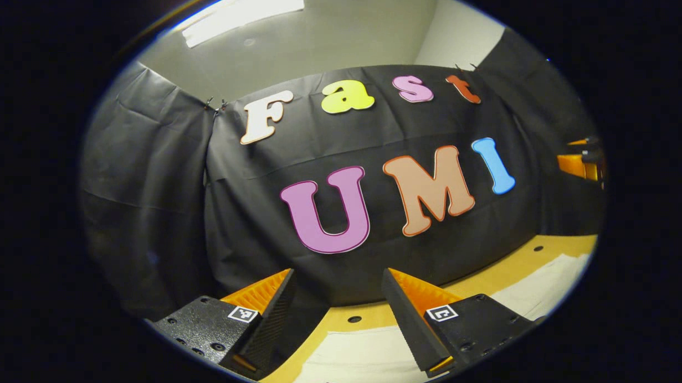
Are the camera and the spot at pixel (x=427, y=229) separated by more than 40 in? -> no
Quick one: depth of the spot at pixel (x=324, y=125)? A rough figure will do. -> 28 in
Say which is more distant from the camera: the spot at pixel (x=466, y=89) or the spot at pixel (x=358, y=280). -> the spot at pixel (x=466, y=89)
